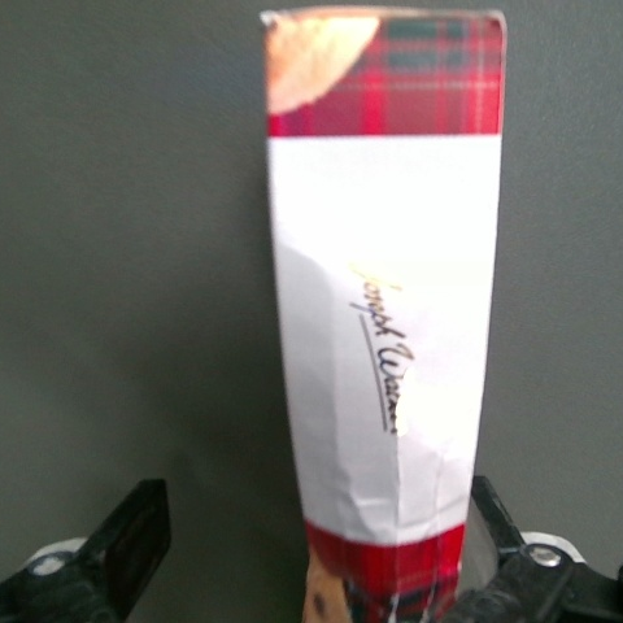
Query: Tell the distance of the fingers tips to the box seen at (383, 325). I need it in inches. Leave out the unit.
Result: 3.4
